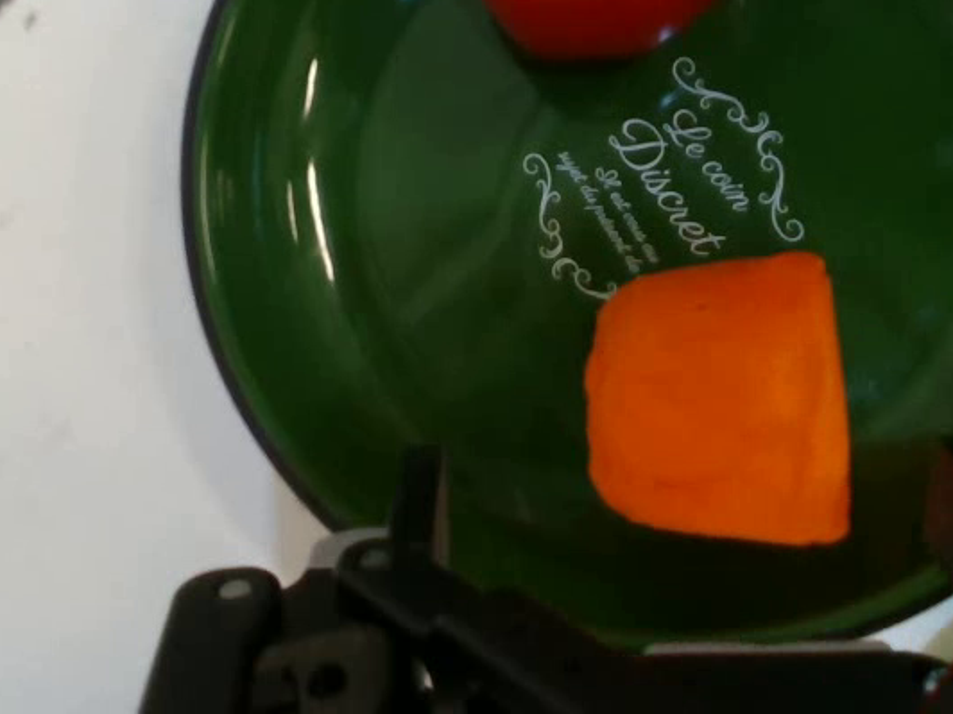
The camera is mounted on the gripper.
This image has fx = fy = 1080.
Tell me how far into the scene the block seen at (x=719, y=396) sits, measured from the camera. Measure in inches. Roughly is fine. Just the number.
8

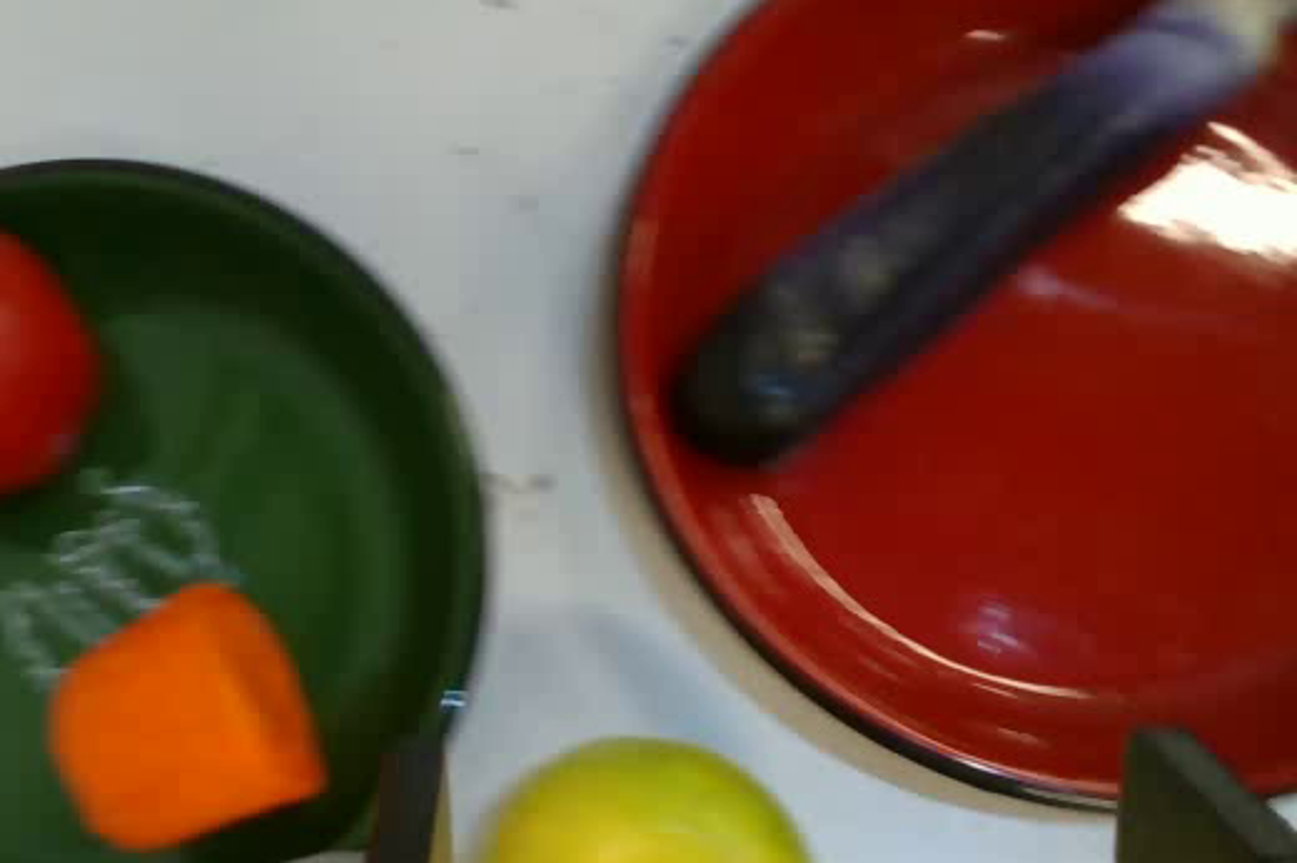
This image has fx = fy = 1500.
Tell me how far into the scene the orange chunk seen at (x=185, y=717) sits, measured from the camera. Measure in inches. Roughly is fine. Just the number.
14

